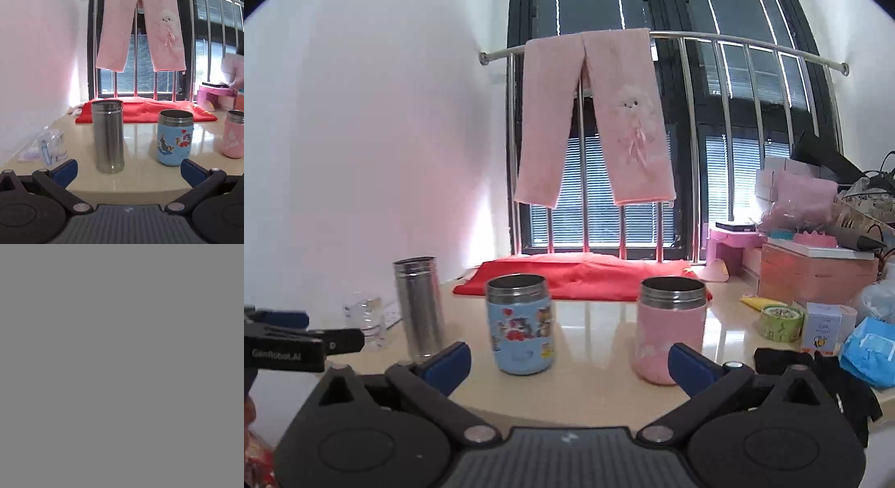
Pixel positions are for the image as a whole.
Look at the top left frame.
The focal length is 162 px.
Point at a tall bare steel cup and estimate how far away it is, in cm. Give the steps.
Location: (108, 136)
Edges: (106, 99), (109, 174)
Span in the image = √((109 - 106)² + (174 - 99)²) = 75 px
Physical span ≈ 15.8 cm
Depth = focal length · physical span / span in the image = 162 · 15.8 / 75 = 34.1 cm
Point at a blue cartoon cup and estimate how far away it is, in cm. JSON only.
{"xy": [174, 138], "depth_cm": 32.5}
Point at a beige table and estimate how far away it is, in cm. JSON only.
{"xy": [143, 184], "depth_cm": 30.2}
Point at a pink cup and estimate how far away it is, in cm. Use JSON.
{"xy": [237, 136], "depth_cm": 34.0}
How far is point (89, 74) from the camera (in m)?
1.09
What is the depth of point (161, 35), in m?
0.87
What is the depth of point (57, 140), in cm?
30.2
